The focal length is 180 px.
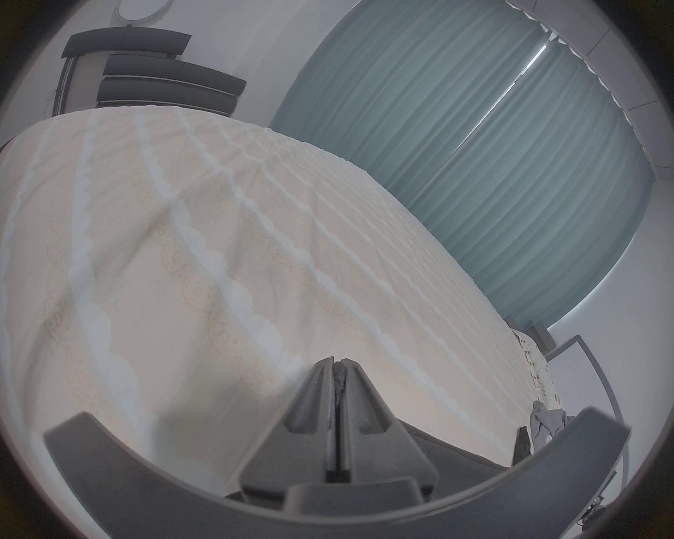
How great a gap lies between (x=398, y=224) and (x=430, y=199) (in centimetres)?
92.8

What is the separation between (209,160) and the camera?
0.18m

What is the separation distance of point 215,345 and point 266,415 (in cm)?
4.4

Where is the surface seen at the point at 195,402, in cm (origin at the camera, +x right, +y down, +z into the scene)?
(-6.3, 5.9, 5.7)

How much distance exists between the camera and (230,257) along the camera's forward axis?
0.388 feet

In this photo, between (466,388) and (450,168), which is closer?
(466,388)

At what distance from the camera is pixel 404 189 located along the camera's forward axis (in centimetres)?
126.4

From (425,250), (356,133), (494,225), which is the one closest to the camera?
(425,250)

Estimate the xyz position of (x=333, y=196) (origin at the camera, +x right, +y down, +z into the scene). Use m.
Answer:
(-0.004, -0.140, 0.333)

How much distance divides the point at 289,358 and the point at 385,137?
1.58m

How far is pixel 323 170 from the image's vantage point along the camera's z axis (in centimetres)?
43.8

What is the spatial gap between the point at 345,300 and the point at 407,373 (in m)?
0.09

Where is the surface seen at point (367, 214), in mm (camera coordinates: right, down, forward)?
(68, -121, 385)

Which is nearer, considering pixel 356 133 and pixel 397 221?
pixel 397 221

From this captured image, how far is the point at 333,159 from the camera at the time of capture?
0.67 meters

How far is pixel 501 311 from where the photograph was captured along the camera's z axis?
117.9 centimetres

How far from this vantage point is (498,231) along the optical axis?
103.0 centimetres

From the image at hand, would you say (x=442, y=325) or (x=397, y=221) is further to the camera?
(x=397, y=221)

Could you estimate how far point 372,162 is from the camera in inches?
51.34

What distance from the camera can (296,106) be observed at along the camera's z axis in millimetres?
1384

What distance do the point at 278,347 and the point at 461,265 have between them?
1517 mm

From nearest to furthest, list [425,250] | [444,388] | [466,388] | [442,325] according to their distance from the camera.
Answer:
[444,388], [466,388], [442,325], [425,250]

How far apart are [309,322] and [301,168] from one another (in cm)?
33.1
